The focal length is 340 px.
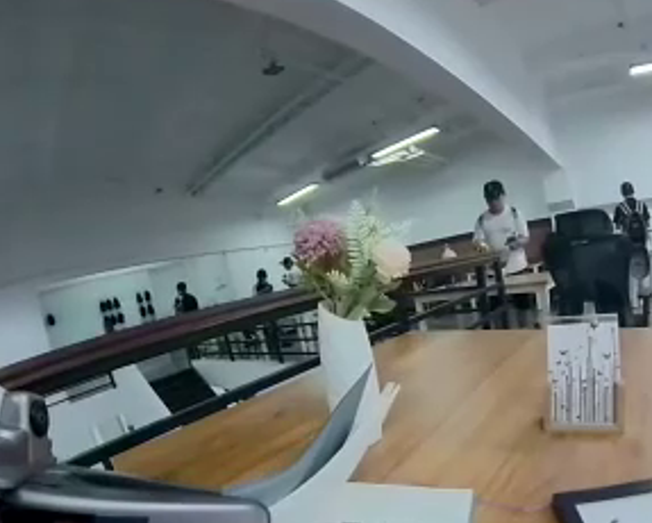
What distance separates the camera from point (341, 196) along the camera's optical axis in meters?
6.367

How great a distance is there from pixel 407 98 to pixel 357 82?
2.965 ft

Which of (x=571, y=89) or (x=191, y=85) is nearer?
(x=191, y=85)

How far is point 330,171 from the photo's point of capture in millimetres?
6191

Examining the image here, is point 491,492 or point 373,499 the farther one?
point 373,499

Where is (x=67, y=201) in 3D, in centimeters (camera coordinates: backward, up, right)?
(-444.2, 101.8, -361.1)

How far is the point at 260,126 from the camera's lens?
183.50 inches

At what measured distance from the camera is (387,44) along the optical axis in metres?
1.804

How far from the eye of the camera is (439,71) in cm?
212.6

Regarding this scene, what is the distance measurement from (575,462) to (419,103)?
5318 millimetres

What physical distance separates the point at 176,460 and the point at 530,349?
2.535 feet

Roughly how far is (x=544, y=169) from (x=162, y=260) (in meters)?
5.998

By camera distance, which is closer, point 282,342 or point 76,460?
point 76,460

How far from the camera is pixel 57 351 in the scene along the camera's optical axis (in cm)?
60.8

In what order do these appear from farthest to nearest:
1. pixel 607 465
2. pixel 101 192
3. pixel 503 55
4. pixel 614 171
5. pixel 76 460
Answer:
1. pixel 101 192
2. pixel 614 171
3. pixel 503 55
4. pixel 76 460
5. pixel 607 465

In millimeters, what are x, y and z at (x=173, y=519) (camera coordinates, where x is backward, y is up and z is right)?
(-100, -92, -60)

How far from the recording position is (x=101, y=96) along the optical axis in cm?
312.1

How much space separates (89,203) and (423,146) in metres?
5.223

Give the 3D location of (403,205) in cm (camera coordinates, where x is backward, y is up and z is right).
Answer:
(-620.3, 102.2, 135.9)

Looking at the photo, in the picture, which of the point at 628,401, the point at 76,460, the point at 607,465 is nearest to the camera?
the point at 607,465

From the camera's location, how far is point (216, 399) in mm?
818

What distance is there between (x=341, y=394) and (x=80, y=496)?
1.199ft

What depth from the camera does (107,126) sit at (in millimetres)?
3607
